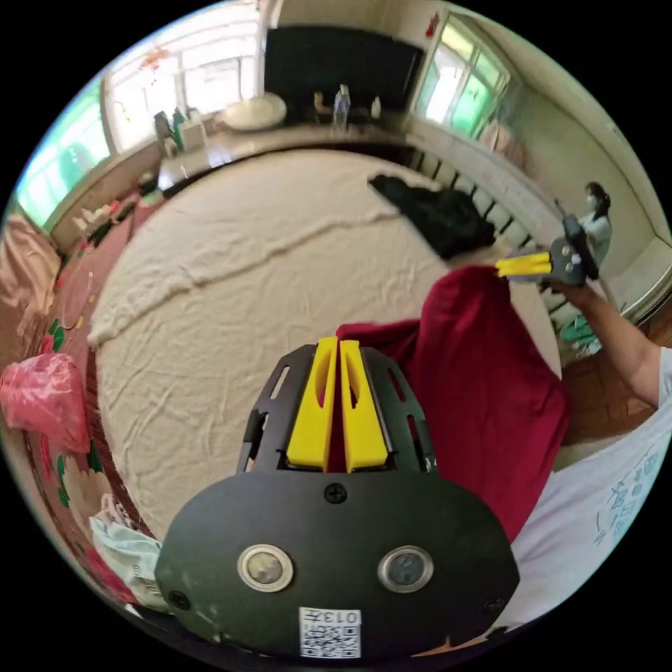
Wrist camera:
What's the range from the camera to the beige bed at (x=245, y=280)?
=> 30.5 centimeters
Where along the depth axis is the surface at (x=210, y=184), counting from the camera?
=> 40.5 centimeters
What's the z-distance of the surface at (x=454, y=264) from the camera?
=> 40.8 centimeters
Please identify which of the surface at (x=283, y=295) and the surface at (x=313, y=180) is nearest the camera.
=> The surface at (x=283, y=295)
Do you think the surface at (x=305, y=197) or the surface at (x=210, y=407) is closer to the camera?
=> The surface at (x=210, y=407)
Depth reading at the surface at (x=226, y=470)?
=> 20.3 centimeters
